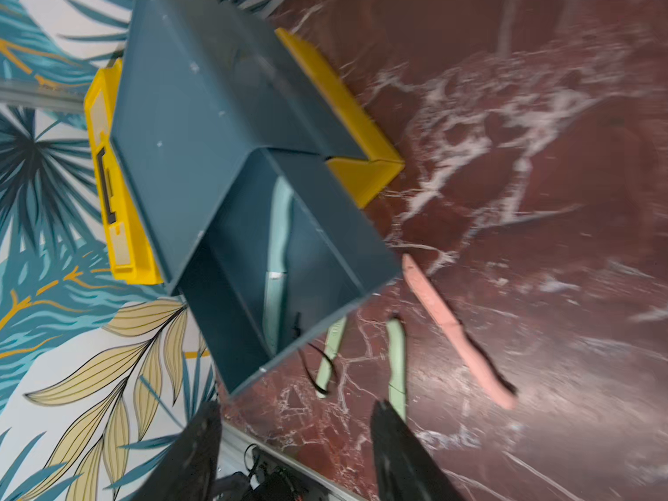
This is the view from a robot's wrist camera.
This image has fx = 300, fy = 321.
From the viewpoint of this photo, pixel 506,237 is 31 cm away.
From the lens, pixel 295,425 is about 54 cm away.
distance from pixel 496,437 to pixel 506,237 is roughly 20 cm
